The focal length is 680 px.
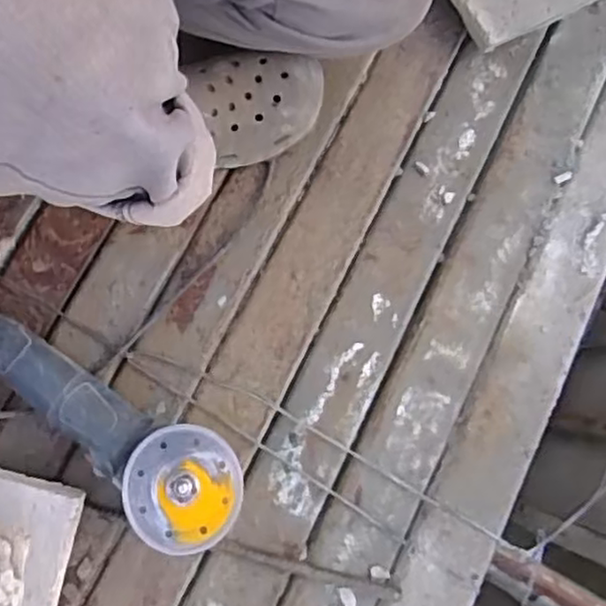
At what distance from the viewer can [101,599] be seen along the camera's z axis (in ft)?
2.183

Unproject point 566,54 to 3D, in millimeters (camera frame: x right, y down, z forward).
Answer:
(303, -290, 792)

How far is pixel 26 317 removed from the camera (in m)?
0.689

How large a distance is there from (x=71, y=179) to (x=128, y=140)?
58 millimetres

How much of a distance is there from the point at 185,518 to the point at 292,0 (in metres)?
0.447

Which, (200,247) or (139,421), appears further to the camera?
(200,247)

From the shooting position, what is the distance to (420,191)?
0.747 m

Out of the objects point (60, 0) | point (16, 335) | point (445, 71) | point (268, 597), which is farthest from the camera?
point (445, 71)

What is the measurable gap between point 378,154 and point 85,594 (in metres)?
0.527

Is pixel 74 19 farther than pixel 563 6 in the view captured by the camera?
No

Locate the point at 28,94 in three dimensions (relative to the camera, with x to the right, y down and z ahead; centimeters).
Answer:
(-9.3, -7.1, 21.4)

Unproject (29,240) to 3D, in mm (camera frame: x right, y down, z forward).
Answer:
(-292, -66, 693)

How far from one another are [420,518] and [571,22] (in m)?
0.575

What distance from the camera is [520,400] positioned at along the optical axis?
29.08 inches

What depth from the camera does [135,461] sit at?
23.60 inches

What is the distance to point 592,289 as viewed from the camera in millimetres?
759

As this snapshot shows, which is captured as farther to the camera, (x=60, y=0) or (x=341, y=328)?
(x=341, y=328)

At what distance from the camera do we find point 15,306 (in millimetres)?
688

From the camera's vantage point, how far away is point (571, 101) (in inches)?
30.81

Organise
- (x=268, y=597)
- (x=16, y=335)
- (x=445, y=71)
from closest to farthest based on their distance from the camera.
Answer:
(x=16, y=335) → (x=268, y=597) → (x=445, y=71)

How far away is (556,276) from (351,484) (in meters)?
0.304

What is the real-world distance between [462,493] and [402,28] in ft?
1.475

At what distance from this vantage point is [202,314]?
0.707m
